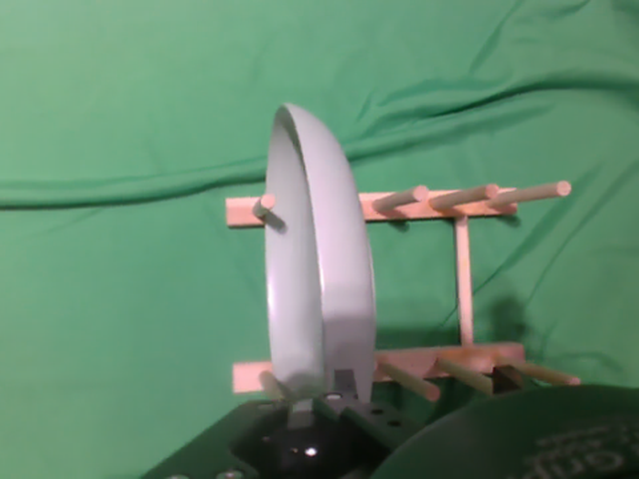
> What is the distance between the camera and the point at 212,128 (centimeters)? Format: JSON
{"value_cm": 41.8}
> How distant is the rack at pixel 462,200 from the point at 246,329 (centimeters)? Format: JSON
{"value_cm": 17.1}
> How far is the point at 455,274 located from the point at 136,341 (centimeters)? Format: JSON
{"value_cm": 23.2}
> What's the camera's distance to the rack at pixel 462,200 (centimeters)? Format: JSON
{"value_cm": 37.0}
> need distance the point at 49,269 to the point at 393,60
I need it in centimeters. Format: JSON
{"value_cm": 28.0}
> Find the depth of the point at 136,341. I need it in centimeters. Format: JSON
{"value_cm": 40.5}
